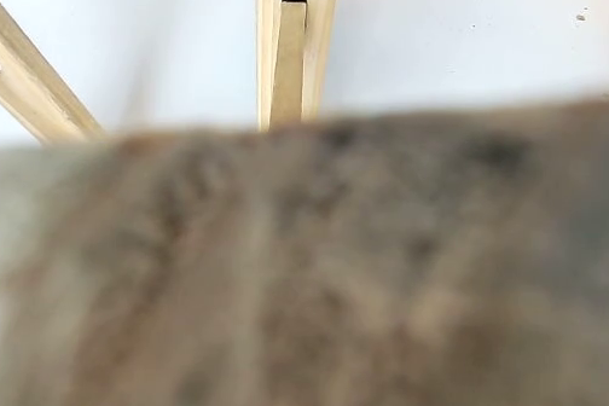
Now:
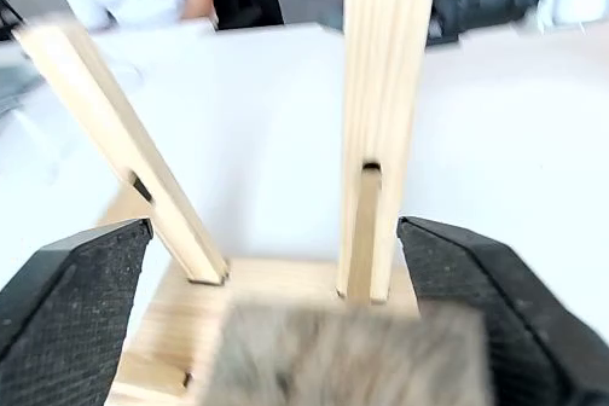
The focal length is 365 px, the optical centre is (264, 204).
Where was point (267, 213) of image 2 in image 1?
[182, 49]
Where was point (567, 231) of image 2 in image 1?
[481, 86]
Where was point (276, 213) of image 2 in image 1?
[192, 50]
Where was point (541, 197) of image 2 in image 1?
[467, 51]
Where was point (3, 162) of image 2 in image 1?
out of view
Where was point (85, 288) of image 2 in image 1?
on the gripper
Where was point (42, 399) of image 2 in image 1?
on the gripper
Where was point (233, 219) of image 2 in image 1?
[143, 54]
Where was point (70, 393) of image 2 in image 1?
on the gripper
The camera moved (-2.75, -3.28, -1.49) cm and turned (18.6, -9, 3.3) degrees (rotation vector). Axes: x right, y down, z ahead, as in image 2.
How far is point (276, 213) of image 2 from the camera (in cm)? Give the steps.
In image 1: (192, 50)
Lens distortion: small
With the camera's turn undone = (192, 50) rotated by (-18.6, 9, -3.3) degrees = (249, 181)
Disparity in y = 181 - 213 = -32 px
Pixels from centre = 181 - 204 = -23 px
Depth = (focal length * move down - pixels from centre * move ahead) / disparity = (365 * (-3.28) - (-23) * (-1.49)) / (-32) = (-1197.2 - 34.27) / (-32) = -1231.47 / (-32) = 38.5 cm
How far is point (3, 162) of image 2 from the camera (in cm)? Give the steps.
In image 1: out of view, so can't triangulate
Depth by eye ≈ 63.7 cm
